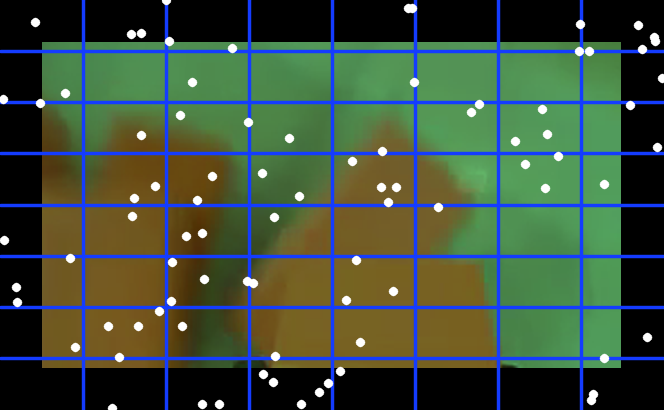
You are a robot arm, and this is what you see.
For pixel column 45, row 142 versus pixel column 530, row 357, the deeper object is pixel column 530, row 357.
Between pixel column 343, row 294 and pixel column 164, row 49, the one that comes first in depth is pixel column 343, row 294.
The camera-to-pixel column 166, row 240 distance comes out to 175 millimetres.
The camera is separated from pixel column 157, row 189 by 179 millimetres.
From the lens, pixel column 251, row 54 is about 205 millimetres away.
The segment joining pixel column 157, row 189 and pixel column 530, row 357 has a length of 112 millimetres.
